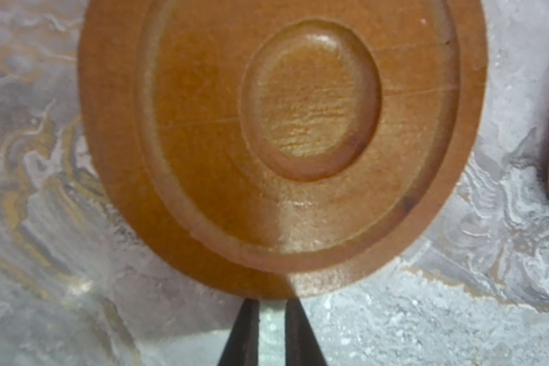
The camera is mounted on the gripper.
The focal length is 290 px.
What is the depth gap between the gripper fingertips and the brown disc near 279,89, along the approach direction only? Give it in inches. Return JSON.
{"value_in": 0.5}

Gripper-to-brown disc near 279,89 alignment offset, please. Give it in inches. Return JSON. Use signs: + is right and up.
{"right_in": 0.1, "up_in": 2.6}

